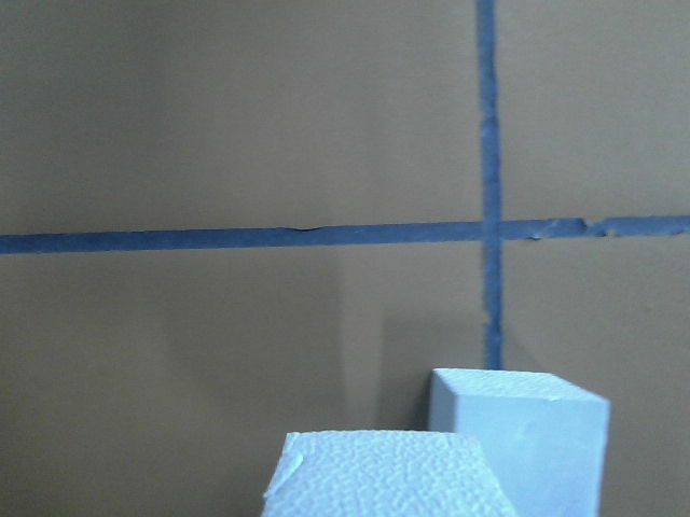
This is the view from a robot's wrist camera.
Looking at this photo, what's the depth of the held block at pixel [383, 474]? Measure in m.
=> About 0.148 meters.
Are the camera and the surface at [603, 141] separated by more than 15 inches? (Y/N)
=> N
